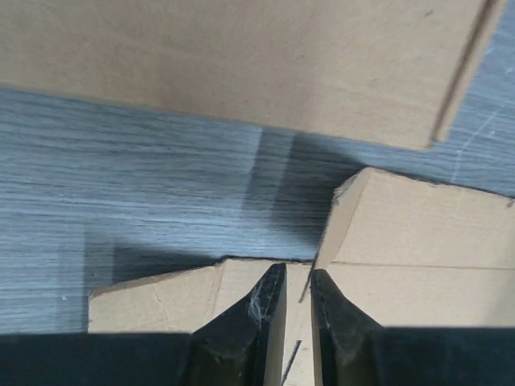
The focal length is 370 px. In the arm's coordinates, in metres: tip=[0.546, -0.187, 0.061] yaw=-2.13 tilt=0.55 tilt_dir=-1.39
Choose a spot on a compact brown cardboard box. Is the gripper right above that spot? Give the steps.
Compact brown cardboard box: pixel (379, 70)
Spot straight below the gripper: (260, 222)
Error right in the picture ≈ 0.015 m
Error up in the picture ≈ 0.078 m
Picture right, in the arm's axes = (cos(yaw), sin(yaw)) = (cos(-2.13), sin(-2.13)) = (-0.531, -0.848)
Picture up, in the arm's axes = (-sin(yaw), cos(yaw)) = (0.848, -0.531)
Move = error right * picture right + error up * picture up = 0.015 * (-0.531, -0.848) + 0.078 * (0.848, -0.531) = (0.058, -0.054) m
Target = tip + move = (0.546, -0.187) + (0.058, -0.054) = (0.604, -0.241) m
Distance to move = sqrt(0.058^2 + (-0.054)^2) = 0.079 m
Lined up (within 0.02 m)? 0.079 >= 0.02, so no
